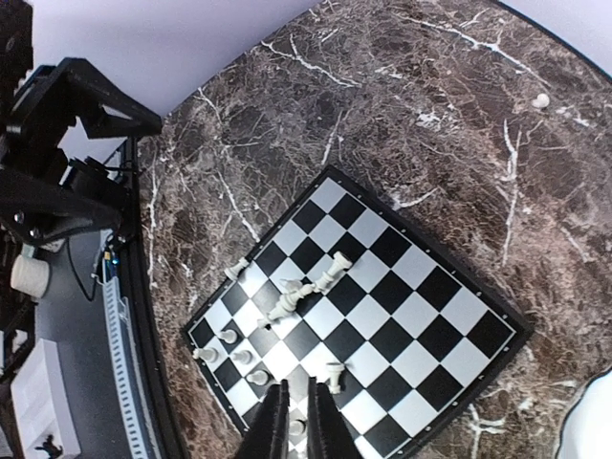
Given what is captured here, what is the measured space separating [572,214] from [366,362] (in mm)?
251

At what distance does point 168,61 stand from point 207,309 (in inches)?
20.81

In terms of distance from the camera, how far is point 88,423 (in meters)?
0.438

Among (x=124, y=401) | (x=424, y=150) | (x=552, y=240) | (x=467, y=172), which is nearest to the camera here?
(x=552, y=240)

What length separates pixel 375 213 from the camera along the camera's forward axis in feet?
1.079

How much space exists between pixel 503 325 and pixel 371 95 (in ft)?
1.061

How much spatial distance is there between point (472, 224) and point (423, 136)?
12.2cm

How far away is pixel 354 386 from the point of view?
0.276m

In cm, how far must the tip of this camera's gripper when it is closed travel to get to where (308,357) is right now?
22.5

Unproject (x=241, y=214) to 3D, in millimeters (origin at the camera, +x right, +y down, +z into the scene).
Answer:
(-75, -21, 435)

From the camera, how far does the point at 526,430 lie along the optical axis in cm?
20.2

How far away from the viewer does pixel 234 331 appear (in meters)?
0.354

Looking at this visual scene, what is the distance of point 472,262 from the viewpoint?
0.924ft

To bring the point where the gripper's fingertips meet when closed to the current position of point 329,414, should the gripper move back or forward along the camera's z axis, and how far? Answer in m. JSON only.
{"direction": "back", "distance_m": 0.020}

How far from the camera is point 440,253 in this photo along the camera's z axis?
0.284 m

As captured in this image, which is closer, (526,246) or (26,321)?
(526,246)

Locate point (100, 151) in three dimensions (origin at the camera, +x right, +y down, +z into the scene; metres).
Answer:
(-0.479, -0.192, 0.688)

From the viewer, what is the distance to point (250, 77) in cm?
54.8

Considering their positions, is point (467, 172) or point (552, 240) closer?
point (552, 240)

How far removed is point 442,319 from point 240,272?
0.751 ft

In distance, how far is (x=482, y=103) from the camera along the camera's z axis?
0.329m

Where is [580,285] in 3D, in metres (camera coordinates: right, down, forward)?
(0.262, 0.051, 0.221)

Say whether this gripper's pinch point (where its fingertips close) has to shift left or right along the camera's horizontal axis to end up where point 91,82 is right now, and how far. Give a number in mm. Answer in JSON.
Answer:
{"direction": "left", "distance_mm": 133}

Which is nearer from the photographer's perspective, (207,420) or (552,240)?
(552,240)

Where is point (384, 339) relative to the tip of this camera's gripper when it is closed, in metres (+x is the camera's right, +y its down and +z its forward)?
(0.079, 0.048, 0.186)

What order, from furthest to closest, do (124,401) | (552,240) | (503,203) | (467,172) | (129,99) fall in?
(124,401) > (467,172) > (503,203) > (552,240) > (129,99)

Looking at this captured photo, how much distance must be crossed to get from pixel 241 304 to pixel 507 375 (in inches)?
11.27
